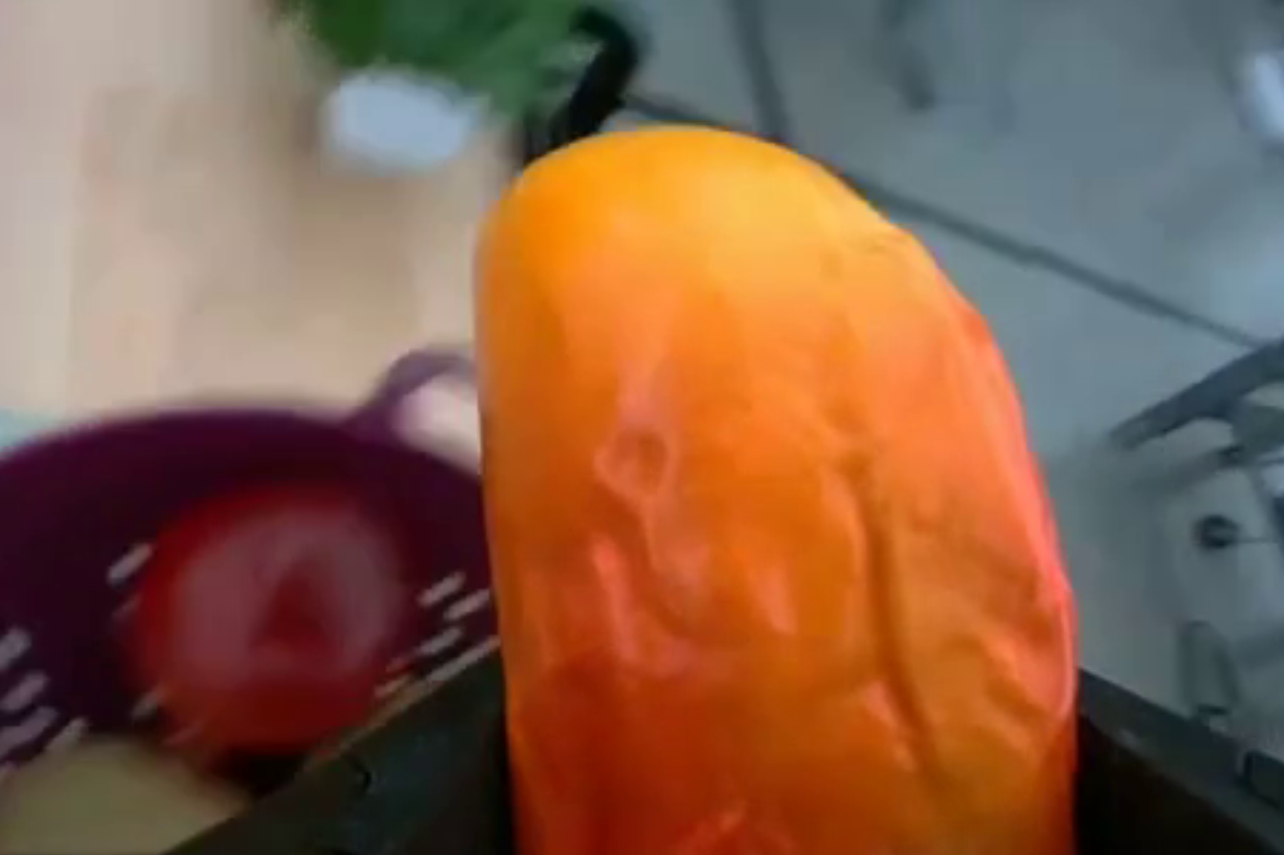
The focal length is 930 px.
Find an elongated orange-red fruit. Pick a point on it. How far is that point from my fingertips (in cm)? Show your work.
Where the fingertips would meet: at (756, 676), depth ≈ 10.9 cm
Elongated orange-red fruit: at (776, 570), depth ≈ 7.6 cm
Forward = object depth - fingertip depth = 7.6 - 10.9 = -3.3 cm
Right of the fingertips ≈ -0.2 cm
Down from the fingertips ≈ -1.4 cm
Straight-line distance = sqrt(forward^2 + right^2 + down^2) = sqrt((-3.3)^2 + (-0.2)^2 + (-1.4)^2) = 3.6 cm
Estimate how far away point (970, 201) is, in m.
2.61
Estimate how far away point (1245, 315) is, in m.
3.41
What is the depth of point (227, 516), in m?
0.15
